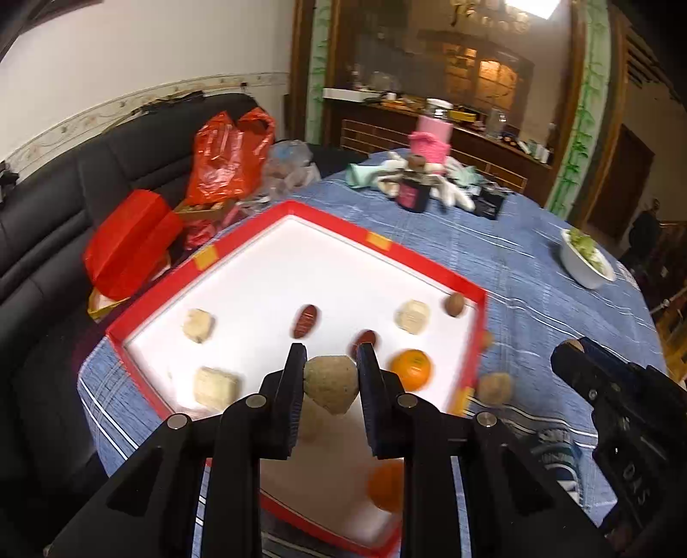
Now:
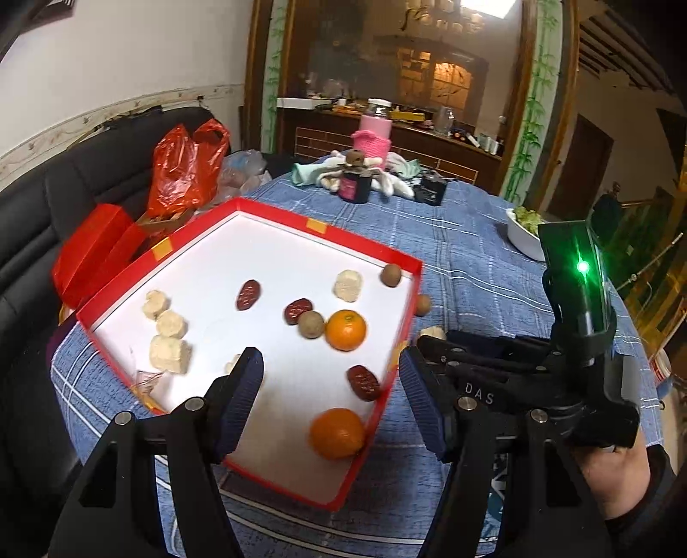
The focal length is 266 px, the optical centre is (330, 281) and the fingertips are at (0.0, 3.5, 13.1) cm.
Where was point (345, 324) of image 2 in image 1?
[412, 366]
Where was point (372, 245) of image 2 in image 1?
[437, 269]
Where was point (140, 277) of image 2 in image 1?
[179, 287]
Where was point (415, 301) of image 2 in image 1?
[480, 337]
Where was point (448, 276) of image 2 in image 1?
[507, 305]
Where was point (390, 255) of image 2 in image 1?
[456, 281]
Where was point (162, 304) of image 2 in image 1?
[207, 327]
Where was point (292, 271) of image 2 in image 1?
[352, 292]
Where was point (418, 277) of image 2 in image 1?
[483, 308]
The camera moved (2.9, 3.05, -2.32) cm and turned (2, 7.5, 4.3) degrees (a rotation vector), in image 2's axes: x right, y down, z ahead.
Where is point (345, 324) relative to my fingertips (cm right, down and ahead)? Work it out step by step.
Same point in image 1: (412, 366)
Lens distortion: too large to triangulate
Estimated depth: about 20.0 cm
Right of the camera = (x - centre x) * depth / focal length = (345 - 330) * 20.0 / 266 = 1.1 cm
Down from the camera = (y - centre y) * depth / focal length = (324 - 281) * 20.0 / 266 = 3.2 cm
From the fingertips = (right, down, depth) - fingertips = (1.1, 3.2, 20.0) - (0.0, 3.5, 13.1) = (1.1, -0.3, 6.9) cm
Is that point where the fingertips would close? no
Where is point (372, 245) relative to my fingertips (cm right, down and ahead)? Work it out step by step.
Same point in image 1: (437, 269)
Lens distortion: small
Without the rotation = (437, 269) rotated by (-2, -7.5, -4.3) degrees = (397, 272)
Disparity in y = 272 - 245 = 27 px
Pixels from centre = 272 - 281 = -9 px
Depth = (focal length * move down - pixels from centre * move ahead) / disparity = (266 * 3.05 - (-9) * (-2.32)) / 27 = (811.3 - 20.88) / 27 = 790.42 / 27 = 29.3 cm
Right of the camera = (x - centre x) * depth / focal length = (372 - 330) * 29.3 / 266 = 4.6 cm
Down from the camera = (y - centre y) * depth / focal length = (245 - 281) * 29.3 / 266 = -4.0 cm
From the fingertips = (right, down, depth) - fingertips = (4.6, -4.0, 29.3) - (0.0, 3.5, 13.1) = (4.6, -7.5, 16.2) cm
Is that point where the fingertips would close? no
